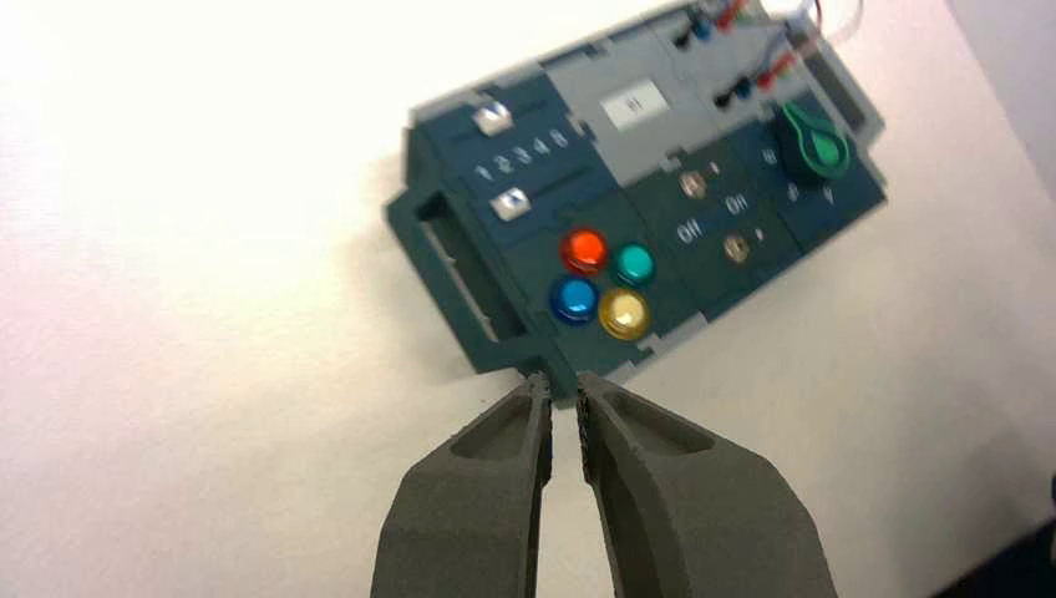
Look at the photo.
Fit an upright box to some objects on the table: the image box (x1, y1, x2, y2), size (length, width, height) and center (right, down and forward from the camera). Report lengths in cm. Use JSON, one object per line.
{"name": "dark green control panel", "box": [389, 6, 884, 396], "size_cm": [38.0, 21.1, 10.6], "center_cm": [9.2, -8.9, 41.1]}

